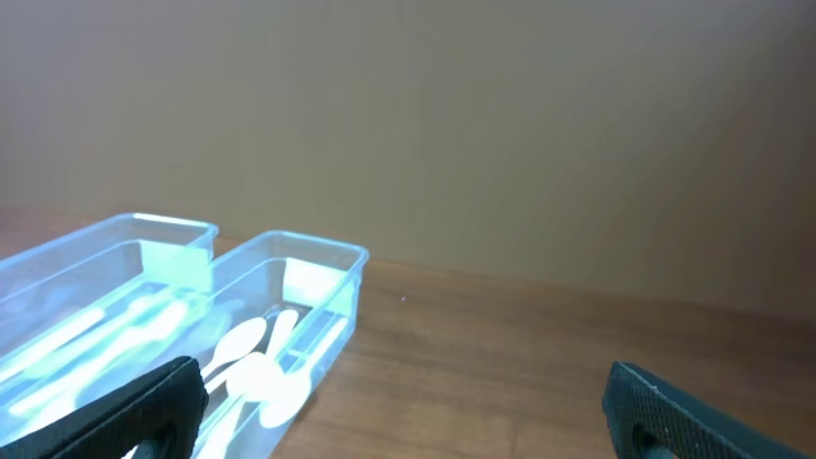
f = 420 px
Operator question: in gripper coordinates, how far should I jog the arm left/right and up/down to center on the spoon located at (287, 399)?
You'd move 99 millimeters to the left and 201 millimeters down.
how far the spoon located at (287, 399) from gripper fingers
Around 288 millimeters, I'd say.
